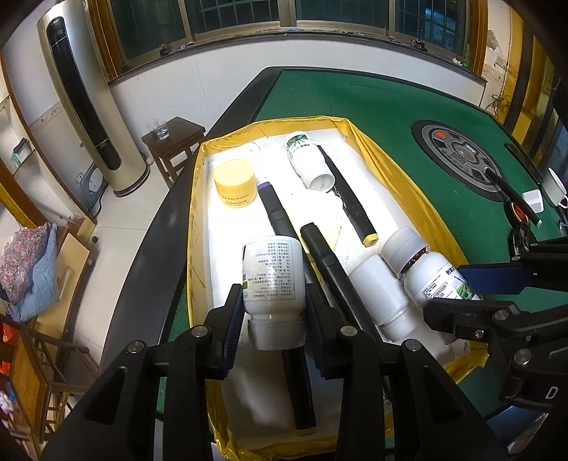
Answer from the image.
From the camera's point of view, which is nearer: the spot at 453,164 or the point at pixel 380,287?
The point at pixel 380,287 is nearer the lens.

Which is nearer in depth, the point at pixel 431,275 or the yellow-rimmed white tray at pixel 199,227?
That would be the point at pixel 431,275.

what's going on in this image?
A black gripper holds a white labelled bottle over a yellow-edged white bin containing more bottles, black marker-like sticks and a small yellow-and-white tub.

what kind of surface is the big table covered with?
It has a green, felt-like top with a black border.

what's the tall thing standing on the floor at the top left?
silver and black tower-shaped appliance

